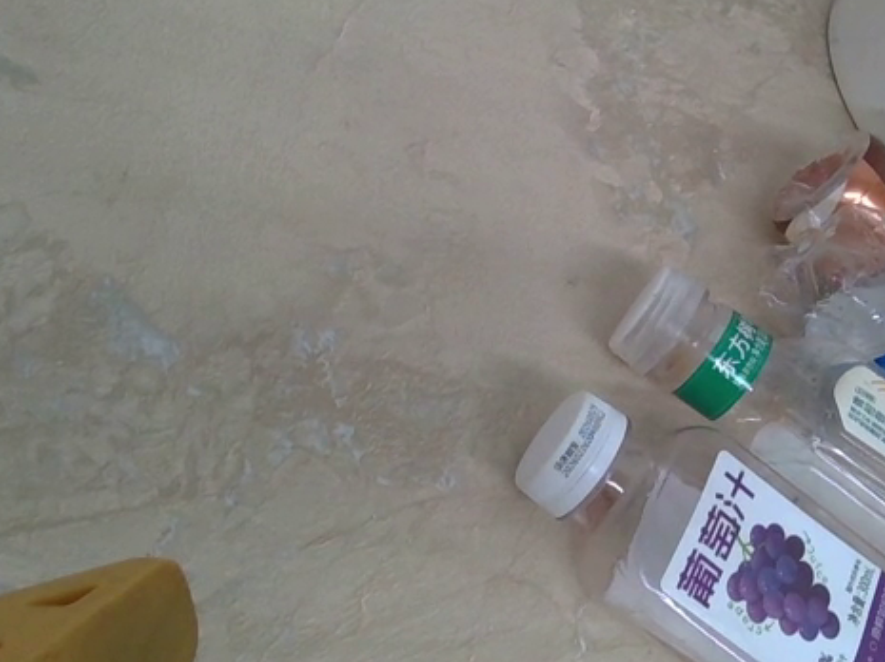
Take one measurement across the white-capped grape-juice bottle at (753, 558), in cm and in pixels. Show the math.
Physical size ~ 6.9 cm
Opposite edges: (684, 655), (802, 491)
Apparent size = sqrt((802 - 684)**2 + (655 - 491)**2) = 202 px
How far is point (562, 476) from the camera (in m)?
0.227
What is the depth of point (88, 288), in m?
0.227
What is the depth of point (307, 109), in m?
0.282
